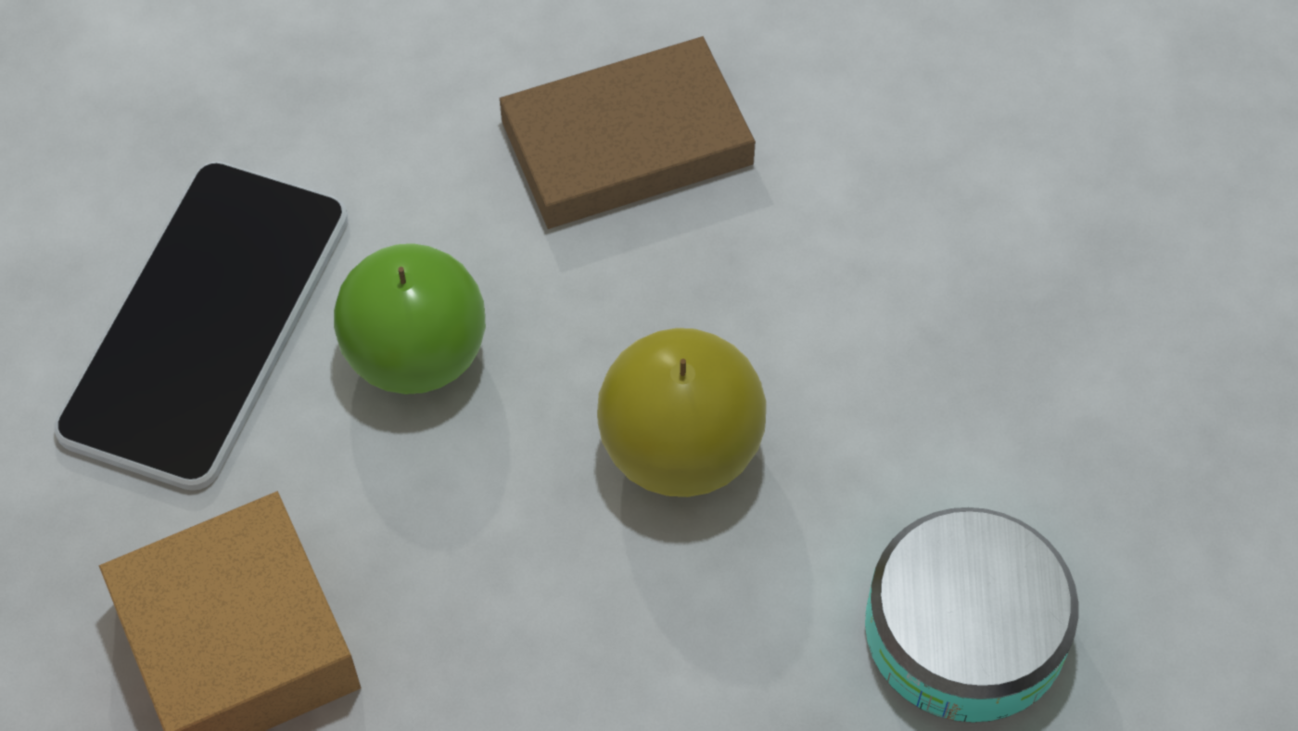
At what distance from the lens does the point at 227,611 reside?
896 mm

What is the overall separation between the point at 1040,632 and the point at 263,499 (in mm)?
324

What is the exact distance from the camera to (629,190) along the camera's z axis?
102.9 cm

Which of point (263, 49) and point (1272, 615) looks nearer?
point (1272, 615)

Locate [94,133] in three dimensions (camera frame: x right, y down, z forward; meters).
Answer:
(-0.266, -0.111, 1.059)

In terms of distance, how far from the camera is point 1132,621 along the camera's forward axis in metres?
0.933

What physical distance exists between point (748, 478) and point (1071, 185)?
8.65 inches

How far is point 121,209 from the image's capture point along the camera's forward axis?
1.038 metres

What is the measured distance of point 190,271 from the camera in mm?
1011

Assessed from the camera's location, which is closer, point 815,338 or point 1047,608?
point 1047,608

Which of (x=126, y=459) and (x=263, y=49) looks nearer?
(x=126, y=459)

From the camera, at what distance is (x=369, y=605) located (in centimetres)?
93.7

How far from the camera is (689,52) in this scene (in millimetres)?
1058

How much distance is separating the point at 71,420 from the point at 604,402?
0.784 ft

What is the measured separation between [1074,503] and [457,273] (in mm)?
286

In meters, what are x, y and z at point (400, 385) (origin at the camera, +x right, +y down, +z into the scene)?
(-0.107, 0.009, 0.956)

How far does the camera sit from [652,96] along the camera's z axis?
1.045 metres
